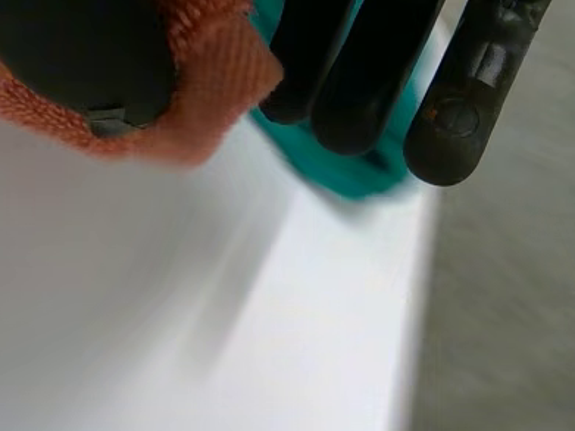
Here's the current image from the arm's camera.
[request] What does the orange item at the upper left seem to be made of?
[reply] It seems to be made of soft, textured fabric, like terry cloth.
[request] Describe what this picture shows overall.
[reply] Black gripper fingers reach in from the top, next to a textured orange cloth. Behind them is a blurry teal object on a white surface, with a grey area along the right side.
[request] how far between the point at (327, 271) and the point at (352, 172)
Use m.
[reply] 0.047 m
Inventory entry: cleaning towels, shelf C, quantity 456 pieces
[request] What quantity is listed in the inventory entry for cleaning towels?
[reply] 456 pieces
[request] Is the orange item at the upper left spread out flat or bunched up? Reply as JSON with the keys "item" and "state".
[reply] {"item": "orange item", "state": "bunched up"}
